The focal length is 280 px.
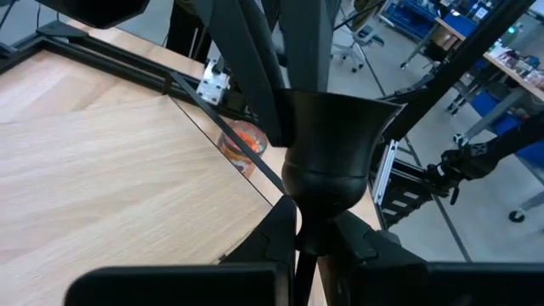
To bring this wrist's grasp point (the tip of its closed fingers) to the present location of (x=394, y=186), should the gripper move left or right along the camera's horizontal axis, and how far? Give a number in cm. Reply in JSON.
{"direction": "right", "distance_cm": 31.9}

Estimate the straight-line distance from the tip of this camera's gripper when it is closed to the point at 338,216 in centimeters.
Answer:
2.9

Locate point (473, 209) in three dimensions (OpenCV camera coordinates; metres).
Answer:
(1.810, 0.486, 2.476)

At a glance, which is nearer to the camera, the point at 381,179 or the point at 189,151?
the point at 189,151

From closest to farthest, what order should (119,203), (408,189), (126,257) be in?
(126,257) < (119,203) < (408,189)

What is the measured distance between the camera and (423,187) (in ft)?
2.45

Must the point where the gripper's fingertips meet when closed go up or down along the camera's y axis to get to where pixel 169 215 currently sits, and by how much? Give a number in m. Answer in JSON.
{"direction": "down", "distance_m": 0.031}

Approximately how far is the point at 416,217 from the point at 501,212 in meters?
1.32

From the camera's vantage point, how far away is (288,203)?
0.10m

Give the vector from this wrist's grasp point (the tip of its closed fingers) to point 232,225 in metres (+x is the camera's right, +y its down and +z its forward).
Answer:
(-0.048, 0.044, 0.141)

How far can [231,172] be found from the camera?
11.62 inches

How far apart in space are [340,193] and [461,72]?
0.64m

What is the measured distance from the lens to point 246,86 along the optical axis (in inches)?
3.44

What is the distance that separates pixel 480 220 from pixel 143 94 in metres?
2.87

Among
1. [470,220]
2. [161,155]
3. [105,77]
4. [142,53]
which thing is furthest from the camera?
[470,220]

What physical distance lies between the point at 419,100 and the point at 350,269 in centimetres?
64.4

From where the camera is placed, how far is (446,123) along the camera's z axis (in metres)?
3.45

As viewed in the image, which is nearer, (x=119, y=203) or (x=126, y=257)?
(x=126, y=257)

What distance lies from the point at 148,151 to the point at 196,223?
89 millimetres

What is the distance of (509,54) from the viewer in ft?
9.57

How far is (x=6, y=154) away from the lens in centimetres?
20.7

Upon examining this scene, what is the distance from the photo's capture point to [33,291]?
16.3cm

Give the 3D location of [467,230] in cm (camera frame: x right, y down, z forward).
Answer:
(155.7, 60.2, 219.6)

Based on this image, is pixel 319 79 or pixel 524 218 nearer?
pixel 319 79

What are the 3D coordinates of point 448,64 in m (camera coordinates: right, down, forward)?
(0.363, -0.191, 0.567)

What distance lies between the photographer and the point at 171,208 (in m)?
0.24

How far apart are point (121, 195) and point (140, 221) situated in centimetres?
2.9
